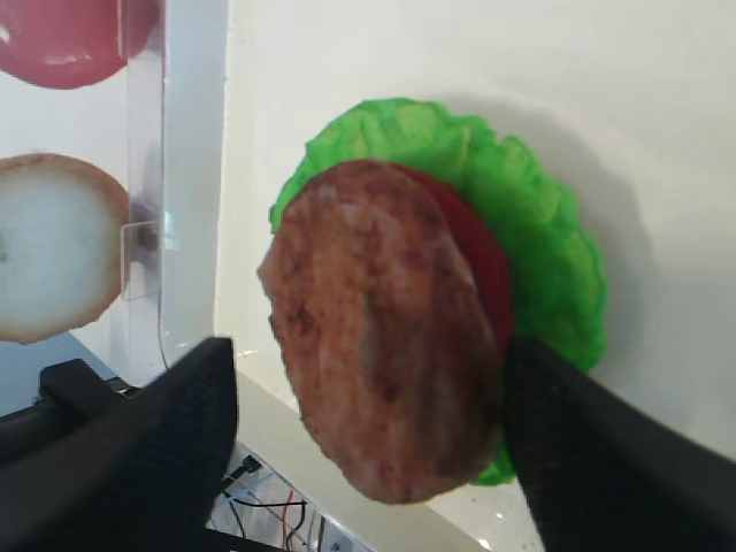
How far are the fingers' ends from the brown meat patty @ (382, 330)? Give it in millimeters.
Looks like 10 mm.
